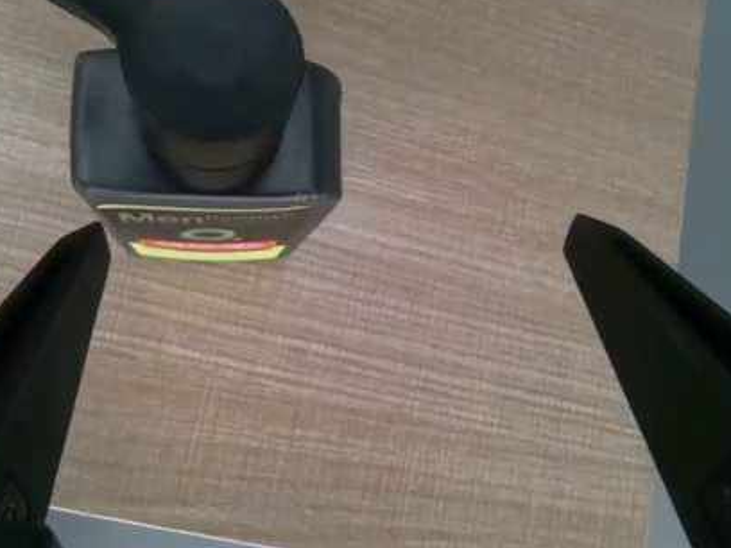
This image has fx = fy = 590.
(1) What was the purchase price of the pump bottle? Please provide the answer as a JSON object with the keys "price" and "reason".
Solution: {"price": null, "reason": "The purchase price cannot be determined from the photo."}
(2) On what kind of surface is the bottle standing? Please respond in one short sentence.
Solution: The bottle is standing on a brownish surface with a streaked, wood-like pattern.
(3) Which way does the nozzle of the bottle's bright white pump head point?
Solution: The pump head is black, not white.
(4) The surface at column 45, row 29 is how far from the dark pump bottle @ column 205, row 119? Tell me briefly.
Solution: Close to 162 mm.
